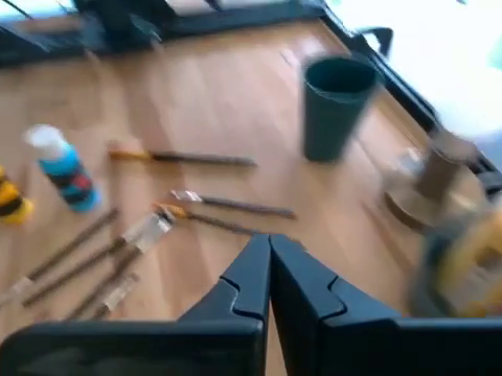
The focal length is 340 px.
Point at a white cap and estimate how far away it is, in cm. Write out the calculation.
Position in the image: (44, 137)
Opposite edges: (35, 126), (61, 158)
Size in the image = sqrt((61 - 35)^2 + (158 - 126)^2) = 41 px
True size ≈ 3.7 cm
Distance = focal length * true size / size in the image = 340 * 3.7 / 41 = 30.7 cm
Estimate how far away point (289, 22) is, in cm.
62.5
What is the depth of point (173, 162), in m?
0.412
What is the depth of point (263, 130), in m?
0.447
